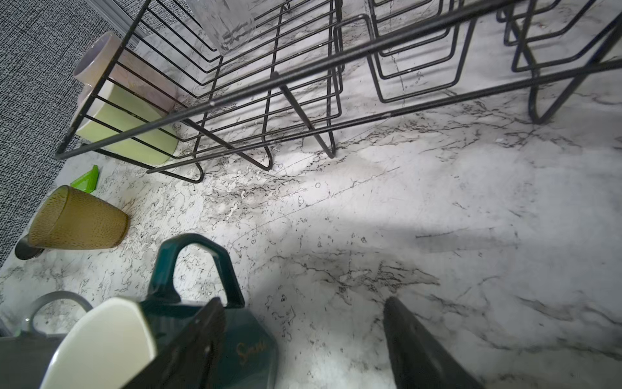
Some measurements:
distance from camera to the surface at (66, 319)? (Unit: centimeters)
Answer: 30.4
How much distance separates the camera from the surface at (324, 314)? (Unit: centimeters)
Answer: 16.8
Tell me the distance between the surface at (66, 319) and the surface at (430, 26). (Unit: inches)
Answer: 19.5
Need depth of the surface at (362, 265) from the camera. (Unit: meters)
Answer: 0.170
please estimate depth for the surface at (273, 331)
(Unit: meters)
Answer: 0.179
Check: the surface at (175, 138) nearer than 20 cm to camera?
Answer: no
